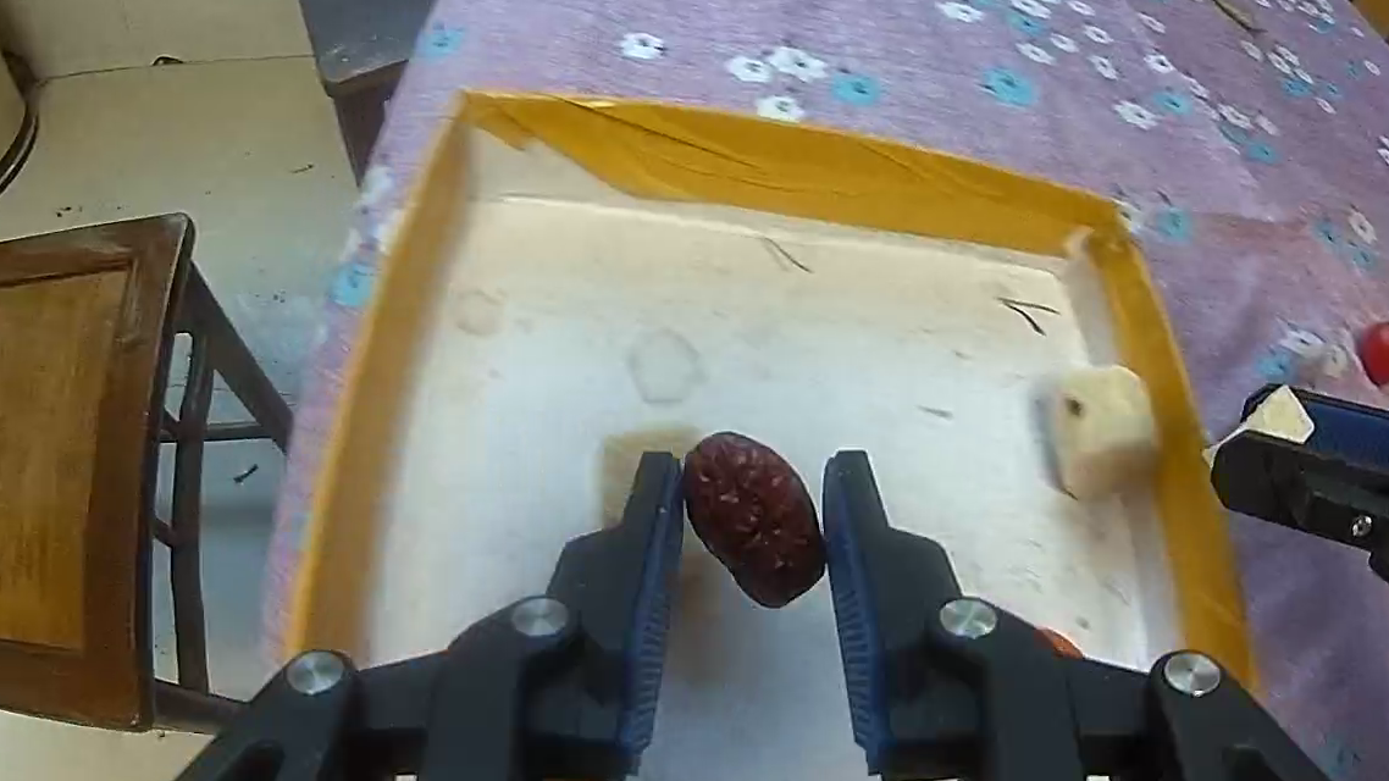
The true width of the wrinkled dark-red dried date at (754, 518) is 1.9 centimeters.
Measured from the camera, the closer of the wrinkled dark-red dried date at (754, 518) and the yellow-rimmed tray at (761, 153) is the wrinkled dark-red dried date.
